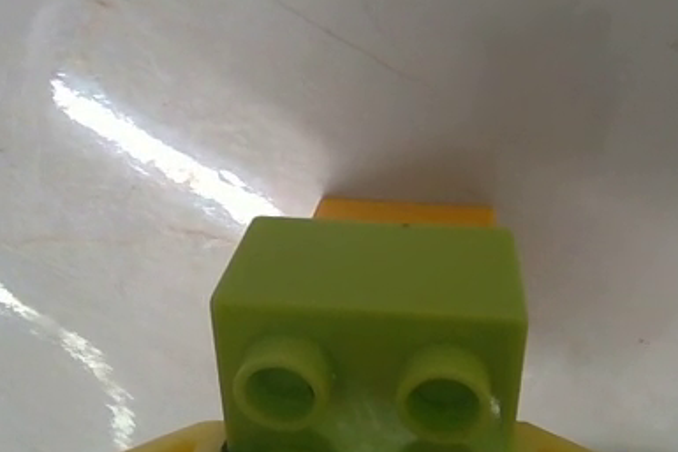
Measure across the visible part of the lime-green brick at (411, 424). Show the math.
Real span ~ 3.0 cm
Edges: (228, 424), (511, 424)
Span in pixels = 511 - 228 = 283 px
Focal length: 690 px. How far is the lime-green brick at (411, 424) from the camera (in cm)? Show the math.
Distance = focal length * real span / span in pixels = 690 * 3.0 / 283 = 7.3 cm
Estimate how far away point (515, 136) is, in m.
0.12
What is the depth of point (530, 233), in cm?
12.4
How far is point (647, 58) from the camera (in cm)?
10.8
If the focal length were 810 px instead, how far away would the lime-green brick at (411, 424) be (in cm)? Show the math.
Distance = focal length * real span / span in pixels = 810 * 3.0 / 283 = 8.6 cm
